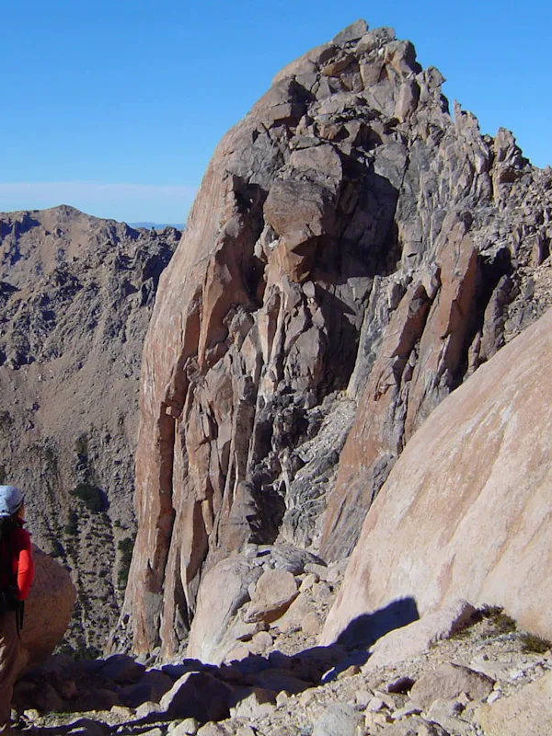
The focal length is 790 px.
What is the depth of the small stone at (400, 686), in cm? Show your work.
Edge pixels: (387, 684), (413, 686)
Real span ≈ 21.3 cm
Span in pixels = sqrt((413 - 387)^2 + (686 - 684)^2) = 26 px
Depth = focal length * real span / span in pixels = 790 * 21.3 / 26 = 647.2 cm
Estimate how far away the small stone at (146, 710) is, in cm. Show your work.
Edge pixels: (134, 713), (160, 705)
Real span ≈ 26.5 cm
Span in pixels = sqrt((160 - 134)^2 + (713 - 705)^2) = 27 px
Depth = focal length * real span / span in pixels = 790 * 26.5 / 27 = 775.4 cm
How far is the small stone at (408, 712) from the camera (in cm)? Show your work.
Edge pixels: (391, 716), (421, 709)
Real span ≈ 23.1 cm
Span in pixels = sqrt((421 - 391)^2 + (716 - 709)^2) = 31 px
Depth = focal length * real span / span in pixels = 790 * 23.1 / 31 = 588.7 cm
